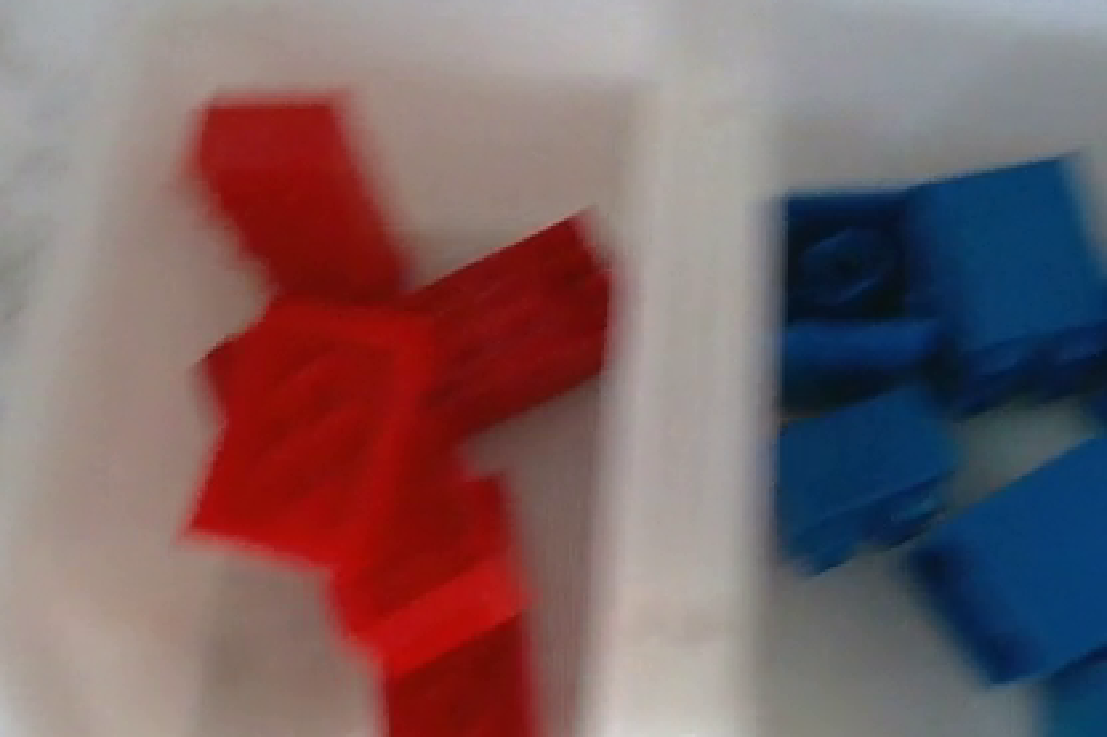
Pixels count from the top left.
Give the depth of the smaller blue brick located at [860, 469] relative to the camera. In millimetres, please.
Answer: approximately 200 millimetres
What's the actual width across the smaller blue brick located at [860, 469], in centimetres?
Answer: approximately 3.5 centimetres
